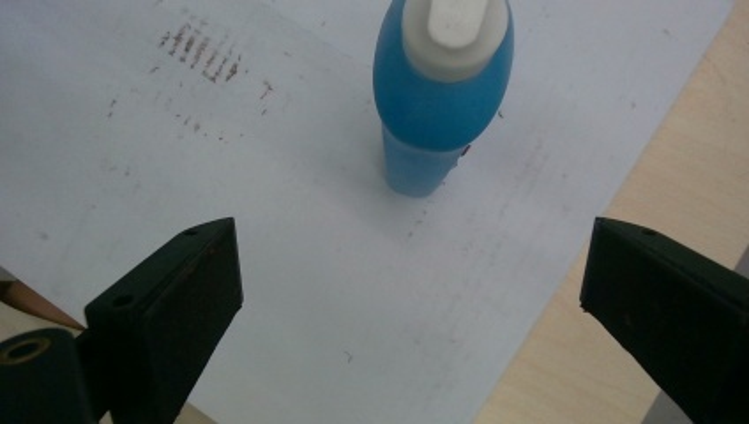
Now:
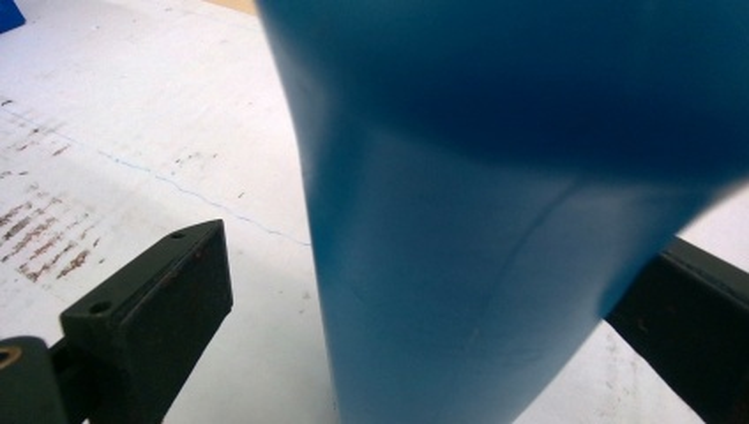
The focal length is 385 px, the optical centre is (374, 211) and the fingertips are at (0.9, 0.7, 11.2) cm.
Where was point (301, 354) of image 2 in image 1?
[366, 133]
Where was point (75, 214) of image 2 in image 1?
[219, 35]
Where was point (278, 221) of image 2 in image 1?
[349, 47]
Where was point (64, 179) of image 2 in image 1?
[204, 5]
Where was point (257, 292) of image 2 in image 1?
[337, 96]
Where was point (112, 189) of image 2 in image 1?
[235, 15]
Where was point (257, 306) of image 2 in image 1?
[337, 105]
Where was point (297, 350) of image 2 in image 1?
[364, 132]
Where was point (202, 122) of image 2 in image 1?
out of view
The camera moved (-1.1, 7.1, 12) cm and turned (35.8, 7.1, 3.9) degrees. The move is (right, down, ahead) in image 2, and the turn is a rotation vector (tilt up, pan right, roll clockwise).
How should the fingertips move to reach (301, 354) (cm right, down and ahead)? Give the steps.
In image 1: (366, 133)
Lens distortion: small
With the camera's turn undone = (366, 133) rotated by (-35.8, -7.1, -3.9) degrees = (317, 389)
Parallax in y = 389 - 354 = 35 px
Pixels from centre = 389 - 211 = 178 px
Depth = (focal length · move down - pixels from centre · move ahead) / parallax = (385 · 7.1 - 178 · 12) / 35 = (2733.5 - 2136) / 35 = 597.5 / 35 = 17.1 cm
Right of the camera = (x - centre x) · depth / focal length = (301 - 374) · 17.1 / 385 = -3.2 cm
Down from the camera = (y - centre y) · depth / focal length = (354 - 211) · 17.1 / 385 = 6.4 cm
Offset = (right, down, depth) - fingertips = (-3.2, 6.4, 17.1) - (0.9, 0.7, 11.2) = (-4.1, 5.7, 5.9) cm
Is that point where the fingertips would close? no
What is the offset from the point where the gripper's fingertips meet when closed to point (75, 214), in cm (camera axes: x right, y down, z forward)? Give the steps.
In image 1: (219, 35)
Lens distortion: small
With the camera's turn undone = (219, 35) rotated by (-35.8, -7.1, -3.9) degrees = (169, 297)
Parallax in x = 169 - 75 = 94 px
Pixels from centre = 169 - 374 = -205 px
Depth = (focal length · move right - pixels from centre · move ahead) / parallax = (385 · (-1.1) - (-205) · 12) / 94 = (-423.5 - (-2460)) / 94 = 2036.5 / 94 = 21.7 cm
Right of the camera ≈ -17.0 cm
Down from the camera ≈ 0.2 cm
Offset = (right, down, depth) - fingertips = (-17.0, 0.2, 21.7) - (0.9, 0.7, 11.2) = (-17.9, -0.5, 10.5) cm
Is that point where the fingertips would close? no
